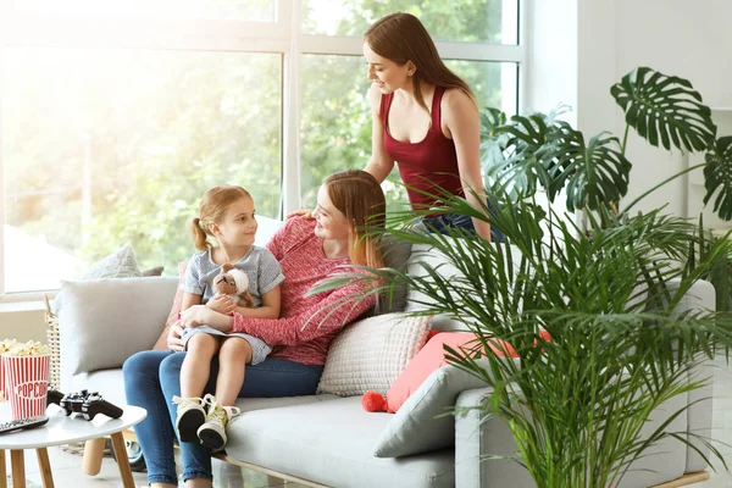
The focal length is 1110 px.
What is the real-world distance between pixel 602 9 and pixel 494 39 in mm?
590

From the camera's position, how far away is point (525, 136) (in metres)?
5.24

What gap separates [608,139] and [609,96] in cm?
91

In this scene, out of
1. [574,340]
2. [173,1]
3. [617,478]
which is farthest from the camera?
[173,1]

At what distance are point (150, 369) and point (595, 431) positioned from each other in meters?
1.57

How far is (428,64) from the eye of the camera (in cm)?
363

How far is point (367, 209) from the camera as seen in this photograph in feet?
11.1

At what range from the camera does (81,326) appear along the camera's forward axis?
12.1 ft

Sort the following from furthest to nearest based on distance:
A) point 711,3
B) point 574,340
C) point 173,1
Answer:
point 711,3, point 173,1, point 574,340

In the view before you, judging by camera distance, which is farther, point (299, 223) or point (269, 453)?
point (299, 223)

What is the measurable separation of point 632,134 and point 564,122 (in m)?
1.01

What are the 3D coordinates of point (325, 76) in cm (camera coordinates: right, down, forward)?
(-20, -83, 547)

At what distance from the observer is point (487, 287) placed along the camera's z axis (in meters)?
2.28

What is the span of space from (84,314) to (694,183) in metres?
4.04

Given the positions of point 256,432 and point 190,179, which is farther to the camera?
point 190,179

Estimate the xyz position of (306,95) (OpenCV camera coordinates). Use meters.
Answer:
(-0.29, -0.72, 5.42)

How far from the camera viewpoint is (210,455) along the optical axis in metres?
3.14

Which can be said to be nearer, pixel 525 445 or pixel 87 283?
pixel 525 445

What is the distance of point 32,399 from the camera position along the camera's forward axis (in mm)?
2887

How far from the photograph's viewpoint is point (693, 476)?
3037mm

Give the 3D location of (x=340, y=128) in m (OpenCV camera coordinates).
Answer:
(-0.12, -0.58, 5.55)

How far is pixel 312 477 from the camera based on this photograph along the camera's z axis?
112 inches

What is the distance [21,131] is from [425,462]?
2.89 m
